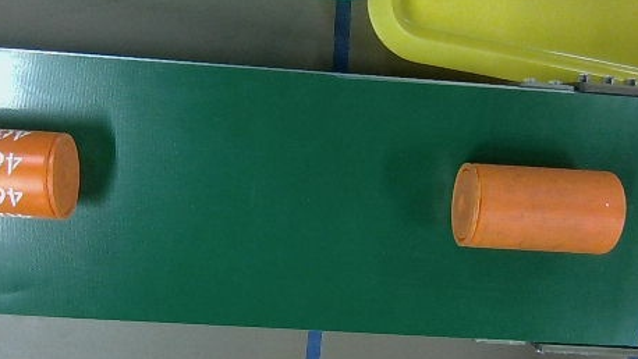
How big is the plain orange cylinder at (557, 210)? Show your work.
Physical span ≈ 8.9 cm
Edge pixels: (451, 204), (624, 214)
Apparent span = √((624 - 451)² + (214 - 204)²) = 173 px
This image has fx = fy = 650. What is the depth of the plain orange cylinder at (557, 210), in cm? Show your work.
Depth = focal length · physical span / apparent span = 650 · 8.9 / 173 = 33.4 cm
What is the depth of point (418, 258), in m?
0.379
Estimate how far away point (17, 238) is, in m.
0.368
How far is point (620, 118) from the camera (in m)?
0.367
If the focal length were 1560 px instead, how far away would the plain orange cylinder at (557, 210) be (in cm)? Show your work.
Depth = focal length · physical span / apparent span = 1560 · 8.9 / 173 = 80.3 cm
